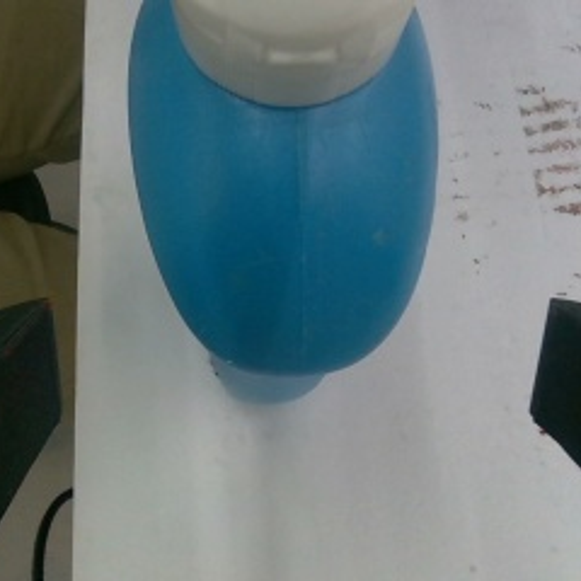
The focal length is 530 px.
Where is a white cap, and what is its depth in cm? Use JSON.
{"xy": [291, 52], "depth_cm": 5.9}
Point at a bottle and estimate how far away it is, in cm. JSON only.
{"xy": [284, 93], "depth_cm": 6.5}
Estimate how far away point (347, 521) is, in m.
0.219
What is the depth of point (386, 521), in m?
0.219
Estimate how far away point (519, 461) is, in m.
0.225
